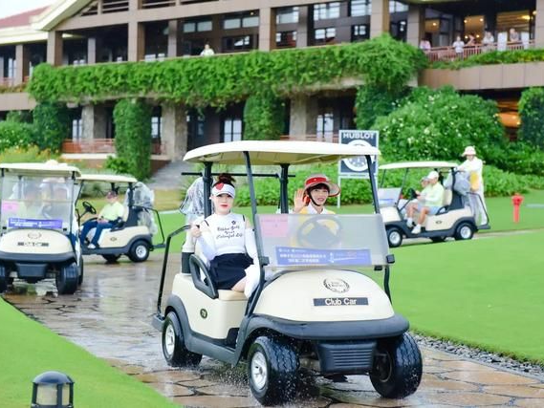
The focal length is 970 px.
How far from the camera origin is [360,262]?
688 centimetres

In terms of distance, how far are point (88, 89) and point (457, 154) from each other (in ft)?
60.0

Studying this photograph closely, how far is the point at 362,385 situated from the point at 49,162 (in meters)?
7.24

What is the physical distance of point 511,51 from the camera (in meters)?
34.8

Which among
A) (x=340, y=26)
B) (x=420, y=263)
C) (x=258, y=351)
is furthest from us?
(x=340, y=26)

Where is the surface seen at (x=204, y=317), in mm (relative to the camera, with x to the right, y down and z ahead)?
(-516, 866, 7364)

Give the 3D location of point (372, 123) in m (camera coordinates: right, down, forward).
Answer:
(3.62, -2.90, 34.85)

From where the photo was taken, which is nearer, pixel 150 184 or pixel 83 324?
pixel 83 324

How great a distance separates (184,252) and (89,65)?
118ft

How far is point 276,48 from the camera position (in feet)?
137

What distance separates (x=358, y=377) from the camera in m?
7.48

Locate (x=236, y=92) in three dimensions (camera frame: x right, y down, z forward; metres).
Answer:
(-1.39, -4.39, 38.01)

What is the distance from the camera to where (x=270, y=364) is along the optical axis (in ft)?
20.7

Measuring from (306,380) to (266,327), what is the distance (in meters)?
0.97

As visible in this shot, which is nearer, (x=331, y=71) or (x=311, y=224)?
(x=311, y=224)

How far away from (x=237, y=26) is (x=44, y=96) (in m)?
9.39

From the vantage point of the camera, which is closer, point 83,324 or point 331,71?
point 83,324

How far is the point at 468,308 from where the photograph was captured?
10.2 metres

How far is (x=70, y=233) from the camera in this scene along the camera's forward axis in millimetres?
12640

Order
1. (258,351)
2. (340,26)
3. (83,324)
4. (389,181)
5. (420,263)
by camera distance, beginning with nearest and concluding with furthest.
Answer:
1. (258,351)
2. (83,324)
3. (420,263)
4. (389,181)
5. (340,26)

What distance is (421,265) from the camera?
1373 cm

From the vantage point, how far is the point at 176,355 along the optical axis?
7.64 meters

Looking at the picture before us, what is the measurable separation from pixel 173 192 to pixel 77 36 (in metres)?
16.9
